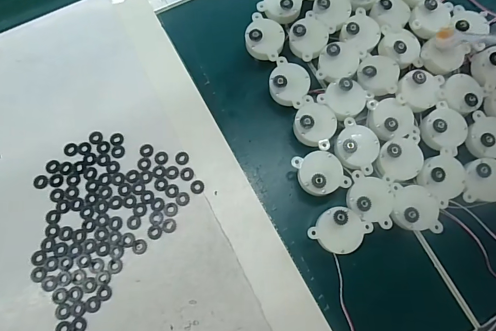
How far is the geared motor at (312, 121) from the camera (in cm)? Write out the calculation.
Edges: (311, 96), (311, 147)
Actual size ≈ 4.0 cm
Apparent size = 147 - 96 = 51 px
Focal length ≈ 360 px
Depth = focal length * actual size / apparent size = 360 * 4.0 / 51 = 28.2 cm
